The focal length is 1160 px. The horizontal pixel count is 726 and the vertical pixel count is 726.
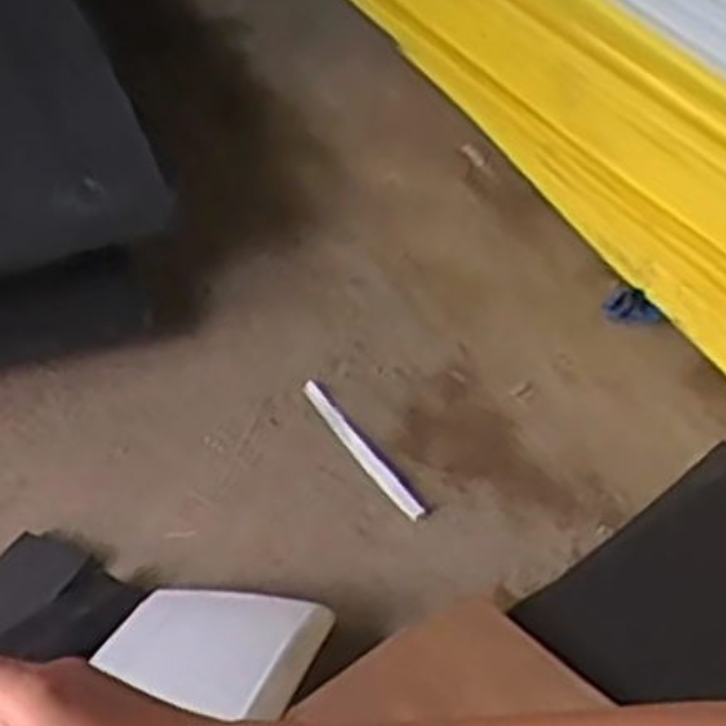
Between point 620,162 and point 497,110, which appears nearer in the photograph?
point 620,162

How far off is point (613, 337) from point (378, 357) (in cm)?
25.9

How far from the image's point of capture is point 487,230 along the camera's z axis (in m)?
1.37

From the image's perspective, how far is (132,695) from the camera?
39.6 centimetres

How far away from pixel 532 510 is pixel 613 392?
7.70 inches

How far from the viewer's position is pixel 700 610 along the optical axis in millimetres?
979

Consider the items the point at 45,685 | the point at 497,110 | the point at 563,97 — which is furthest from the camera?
the point at 497,110

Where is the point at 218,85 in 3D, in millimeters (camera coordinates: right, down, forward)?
(-187, -358, 1532)

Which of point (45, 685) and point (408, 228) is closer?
point (45, 685)

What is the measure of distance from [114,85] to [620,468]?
0.68 meters

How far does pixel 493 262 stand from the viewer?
1342mm

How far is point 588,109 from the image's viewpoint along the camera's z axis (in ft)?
4.15

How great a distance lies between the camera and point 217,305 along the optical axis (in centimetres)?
123.8

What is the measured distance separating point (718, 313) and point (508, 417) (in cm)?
24.1

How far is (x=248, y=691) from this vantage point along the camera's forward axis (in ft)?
2.95

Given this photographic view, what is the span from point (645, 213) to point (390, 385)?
1.120 feet

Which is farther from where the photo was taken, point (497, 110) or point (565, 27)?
point (497, 110)

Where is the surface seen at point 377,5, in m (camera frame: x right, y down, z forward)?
(0.019, -0.488, 1.630)

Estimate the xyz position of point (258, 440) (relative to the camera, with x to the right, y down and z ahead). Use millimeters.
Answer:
(-98, 73, 1092)

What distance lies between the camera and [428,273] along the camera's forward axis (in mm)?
1316

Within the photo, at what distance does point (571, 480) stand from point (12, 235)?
601 mm

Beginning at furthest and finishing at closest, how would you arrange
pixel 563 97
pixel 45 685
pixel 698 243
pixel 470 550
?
pixel 563 97 > pixel 698 243 > pixel 470 550 > pixel 45 685

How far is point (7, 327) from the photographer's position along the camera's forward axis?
1176mm
